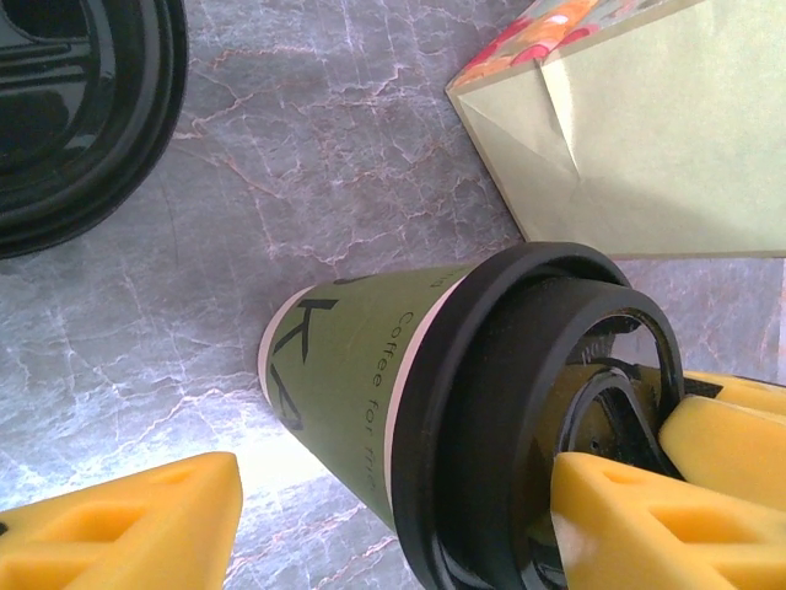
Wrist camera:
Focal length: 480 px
(1) What move in the gripper's own frame would carry the fingertips to the round black lid at pixel (x=93, y=70)?
Solution: 7 centimeters to the left; 7 centimeters up; 4 centimeters forward
